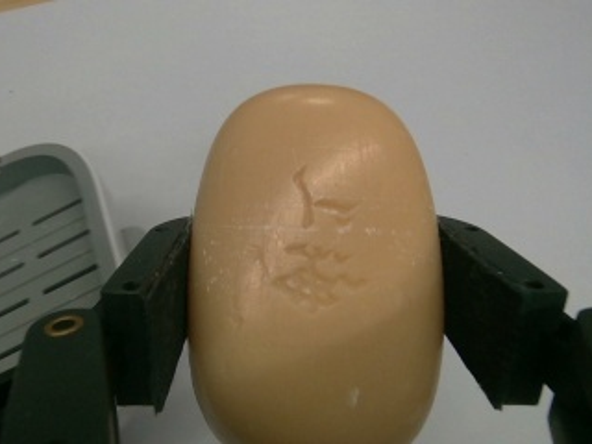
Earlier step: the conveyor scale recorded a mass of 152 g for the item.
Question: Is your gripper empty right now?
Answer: No, it's holding something.

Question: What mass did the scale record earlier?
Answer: 152 g

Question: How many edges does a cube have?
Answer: 12 edges

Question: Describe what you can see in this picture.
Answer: A smooth, rounded bar that looks like soap, with worn markings pressed into it, is held between two dark gripper jaws above a pale surface, with part of a slotted grey dish at the left.

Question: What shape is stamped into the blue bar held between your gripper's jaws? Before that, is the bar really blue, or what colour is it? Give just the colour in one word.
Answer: Tan

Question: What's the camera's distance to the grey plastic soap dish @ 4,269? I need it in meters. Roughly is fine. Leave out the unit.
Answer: 0.15

